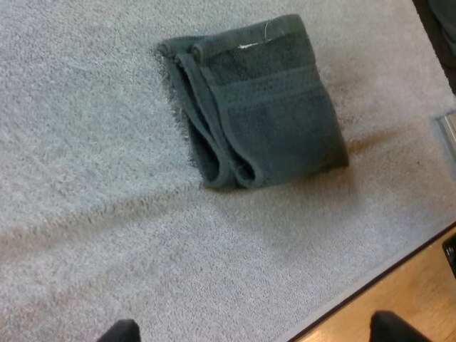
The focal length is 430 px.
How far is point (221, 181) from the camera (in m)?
0.346
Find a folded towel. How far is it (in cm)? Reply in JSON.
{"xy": [264, 107], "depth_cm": 38.2}
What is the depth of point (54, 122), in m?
0.293
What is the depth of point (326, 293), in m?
0.385
